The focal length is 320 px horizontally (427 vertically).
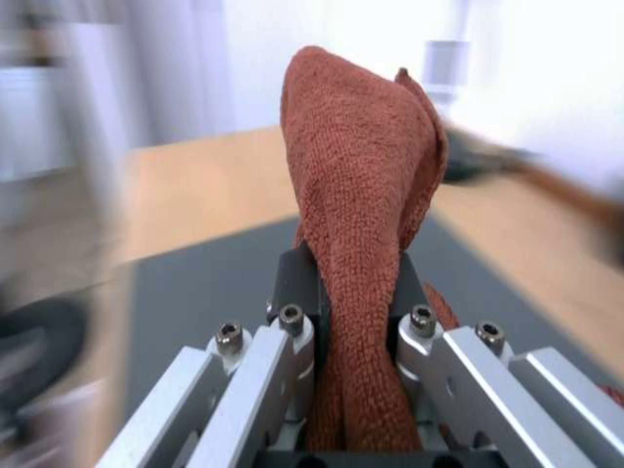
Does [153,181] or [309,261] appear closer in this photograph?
[309,261]

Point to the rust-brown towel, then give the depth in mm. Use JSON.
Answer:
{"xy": [360, 188], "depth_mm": 112}

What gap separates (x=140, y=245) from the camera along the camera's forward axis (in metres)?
0.387

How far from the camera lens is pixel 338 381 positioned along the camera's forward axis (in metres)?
0.095

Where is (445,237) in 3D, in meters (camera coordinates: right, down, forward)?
(0.169, -0.001, 0.408)

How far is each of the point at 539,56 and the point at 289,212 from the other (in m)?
0.483

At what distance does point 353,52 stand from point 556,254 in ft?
2.896

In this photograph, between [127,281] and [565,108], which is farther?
[565,108]

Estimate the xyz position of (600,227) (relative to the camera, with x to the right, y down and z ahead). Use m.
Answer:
(0.392, -0.012, 0.432)

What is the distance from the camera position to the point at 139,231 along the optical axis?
405 millimetres

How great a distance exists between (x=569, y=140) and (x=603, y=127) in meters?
0.047

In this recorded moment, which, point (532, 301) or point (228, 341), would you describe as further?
point (532, 301)

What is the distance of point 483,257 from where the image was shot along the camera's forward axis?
0.381 meters

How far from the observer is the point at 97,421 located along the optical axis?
0.242 m

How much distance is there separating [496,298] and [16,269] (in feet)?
6.433

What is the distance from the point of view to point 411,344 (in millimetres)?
88

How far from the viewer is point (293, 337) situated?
0.092 m

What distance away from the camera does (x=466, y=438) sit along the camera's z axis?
73mm
